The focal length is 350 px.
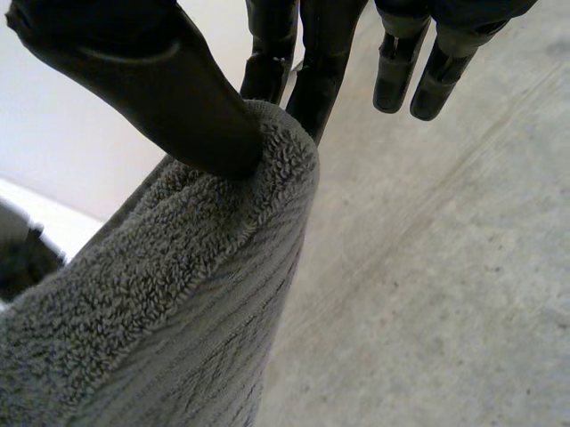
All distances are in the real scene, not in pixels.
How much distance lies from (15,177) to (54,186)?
79 millimetres

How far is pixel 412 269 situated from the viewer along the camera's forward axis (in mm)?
706

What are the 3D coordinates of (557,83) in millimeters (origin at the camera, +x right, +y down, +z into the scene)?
(580, -269, 732)

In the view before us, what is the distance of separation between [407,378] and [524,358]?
7.62 inches

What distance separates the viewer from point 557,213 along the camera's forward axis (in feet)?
2.100

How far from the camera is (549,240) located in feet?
2.062

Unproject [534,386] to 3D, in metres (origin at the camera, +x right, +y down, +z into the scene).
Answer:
(0.408, 0.284, 0.560)

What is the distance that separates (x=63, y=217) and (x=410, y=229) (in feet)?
2.570

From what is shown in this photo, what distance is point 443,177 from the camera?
0.753m

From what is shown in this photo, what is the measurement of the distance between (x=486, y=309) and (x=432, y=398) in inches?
7.29

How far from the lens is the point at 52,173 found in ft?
2.627

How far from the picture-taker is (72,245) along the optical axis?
744mm

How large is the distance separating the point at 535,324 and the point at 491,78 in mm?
538

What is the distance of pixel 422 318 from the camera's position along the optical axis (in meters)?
0.663

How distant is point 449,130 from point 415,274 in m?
0.340

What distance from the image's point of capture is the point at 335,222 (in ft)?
2.672

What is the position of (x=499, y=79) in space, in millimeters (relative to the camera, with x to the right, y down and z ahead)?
(492, -297, 786)

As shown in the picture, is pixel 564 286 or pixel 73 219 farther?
pixel 73 219

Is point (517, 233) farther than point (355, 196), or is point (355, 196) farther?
point (355, 196)

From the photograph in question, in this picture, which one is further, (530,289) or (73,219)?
(73,219)

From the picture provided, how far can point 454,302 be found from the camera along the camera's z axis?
2.140 feet
